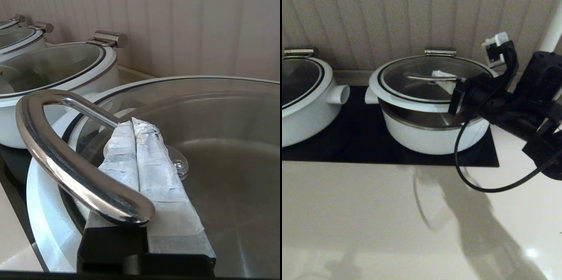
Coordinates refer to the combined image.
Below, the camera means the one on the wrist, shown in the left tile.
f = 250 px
Depth to the surface at (264, 157), please. Round it. Answer: About 31 cm.
Depth to the surface at (68, 40), please. Round it. Answer: About 90 cm.
Depth to the surface at (200, 30), please. Round it. Answer: About 49 cm.
Depth to the surface at (5, 117), please. Round it. Answer: About 42 cm.
Depth to the surface at (4, 147), please. Round it. Answer: About 50 cm.
Depth to the surface at (24, 257), please. Round it. Answer: About 30 cm.
how about the surface at (11, 231), is it farther than 20 cm from the camera Answer: Yes.
How long would a straight line from the surface at (200, 30) to the surface at (24, 257) be? Round it. Answer: About 48 cm.
